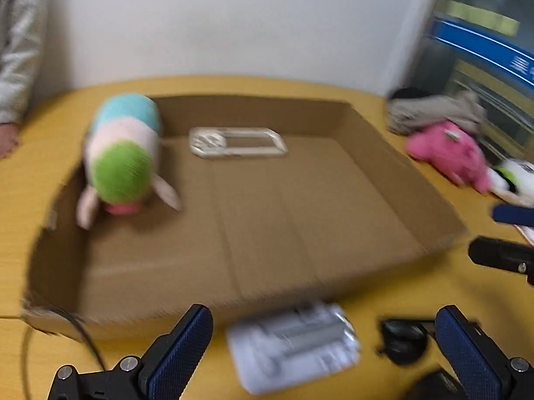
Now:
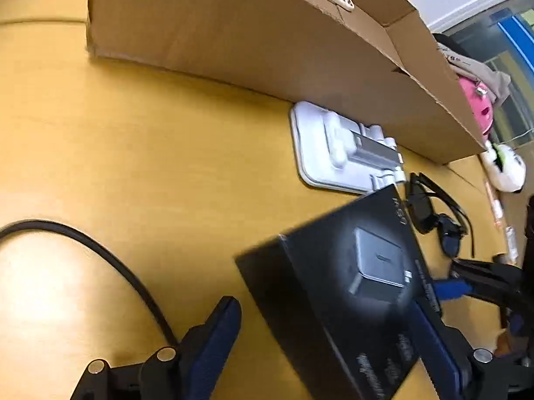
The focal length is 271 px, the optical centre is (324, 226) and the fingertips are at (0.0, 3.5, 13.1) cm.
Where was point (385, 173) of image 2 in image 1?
[334, 346]
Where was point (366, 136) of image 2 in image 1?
[301, 324]
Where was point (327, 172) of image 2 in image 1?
[266, 382]
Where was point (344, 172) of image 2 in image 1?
[283, 374]
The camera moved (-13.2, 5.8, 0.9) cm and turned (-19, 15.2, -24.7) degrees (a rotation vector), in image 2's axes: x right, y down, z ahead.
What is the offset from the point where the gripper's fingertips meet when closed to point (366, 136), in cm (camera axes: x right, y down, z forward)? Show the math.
Match in image 1: (301, 324)
Lens distortion: small
Corrected for the turn = (301, 324) rotated by (19, -15.2, 24.7) degrees = (209, 202)
Shift in x = 209 − 366 = -157 px
Pixels from centre = 209 − 324 = -115 px
Depth = (focal length × move right − pixels from centre × move ahead) ÷ shift = (271 × (-13.2) − (-115) × 0.9) ÷ (-157) = (-3577.2 − (-103.5)) ÷ (-157) = -3473.7 ÷ (-157) = 22.1 cm
Right of the camera ≈ 3.6 cm
Down from the camera ≈ -7.8 cm
From the fingertips = (right, down, depth) − fingertips = (3.6, -7.8, 22.1) − (0.0, 3.5, 13.1) = (3.6, -11.3, 9.0) cm
Is that point where the fingertips would close? no
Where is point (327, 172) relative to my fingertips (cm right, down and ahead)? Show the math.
Match in image 1: (266, 382)
Lens distortion: too large to triangulate
Depth by eye ≈ 17.8 cm
Right of the camera ≈ 0.2 cm
Down from the camera ≈ -3.7 cm
From the fingertips = (right, down, depth) − fingertips = (0.2, -3.7, 17.8) − (0.0, 3.5, 13.1) = (0.2, -7.2, 4.7) cm
Is that point where the fingertips would close? no
